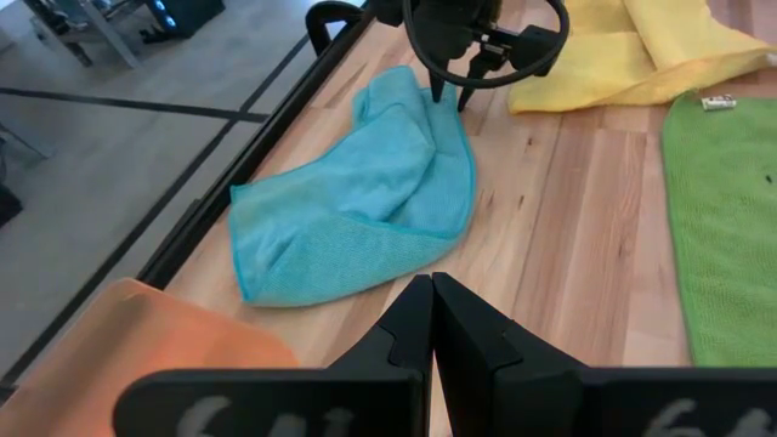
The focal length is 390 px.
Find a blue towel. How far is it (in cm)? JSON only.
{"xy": [341, 223], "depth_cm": 35.4}
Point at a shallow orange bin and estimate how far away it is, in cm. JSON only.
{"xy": [141, 333], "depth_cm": 34.7}
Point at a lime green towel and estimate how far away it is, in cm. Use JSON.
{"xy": [721, 141], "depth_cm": 34.4}
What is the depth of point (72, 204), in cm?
200.6
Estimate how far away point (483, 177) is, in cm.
38.4
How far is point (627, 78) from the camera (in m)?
0.410
